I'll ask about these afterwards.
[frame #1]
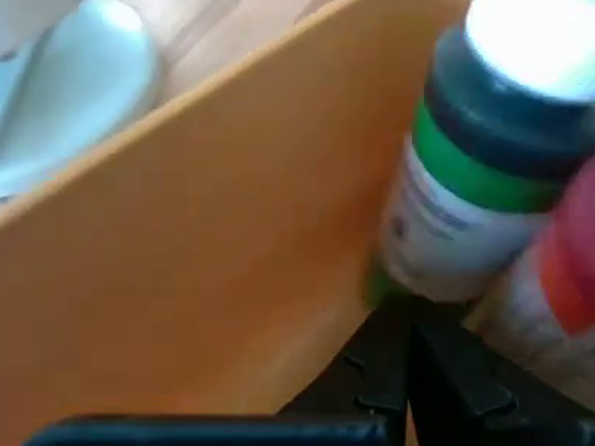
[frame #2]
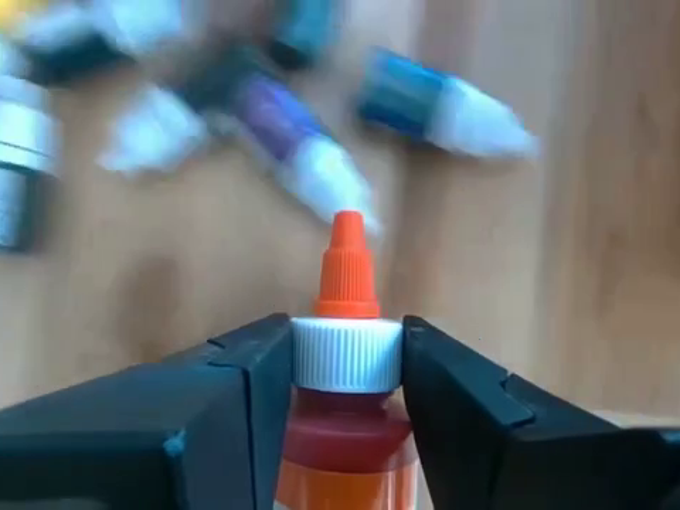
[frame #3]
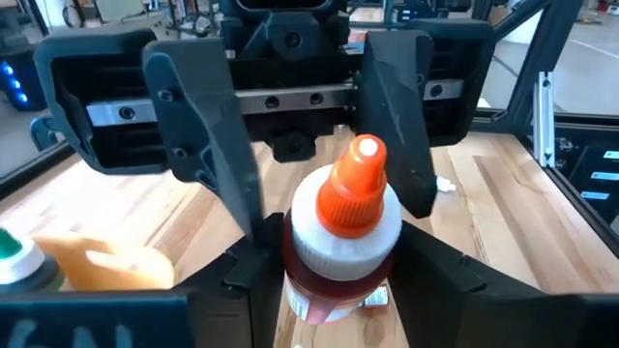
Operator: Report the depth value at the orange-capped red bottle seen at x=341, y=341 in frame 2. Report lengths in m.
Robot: 0.094 m
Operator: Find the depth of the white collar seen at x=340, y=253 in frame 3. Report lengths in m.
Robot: 0.076 m
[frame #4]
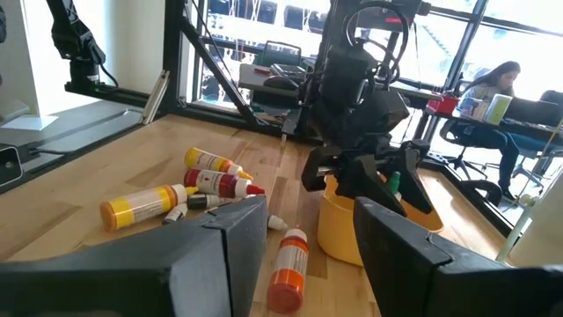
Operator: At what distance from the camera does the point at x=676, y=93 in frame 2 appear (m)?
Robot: 0.145 m
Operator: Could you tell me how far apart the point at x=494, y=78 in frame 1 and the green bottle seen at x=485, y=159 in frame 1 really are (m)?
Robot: 0.014 m
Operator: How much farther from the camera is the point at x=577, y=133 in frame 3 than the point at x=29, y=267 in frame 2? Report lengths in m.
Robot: 0.406 m
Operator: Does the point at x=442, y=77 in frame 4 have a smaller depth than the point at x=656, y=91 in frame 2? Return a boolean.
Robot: false
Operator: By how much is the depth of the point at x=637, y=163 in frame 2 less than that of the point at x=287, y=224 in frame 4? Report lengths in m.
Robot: 0.262 m
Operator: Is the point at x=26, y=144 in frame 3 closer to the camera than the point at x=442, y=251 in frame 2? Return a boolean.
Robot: false
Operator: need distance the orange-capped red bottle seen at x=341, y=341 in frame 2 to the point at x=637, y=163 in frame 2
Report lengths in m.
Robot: 0.109 m
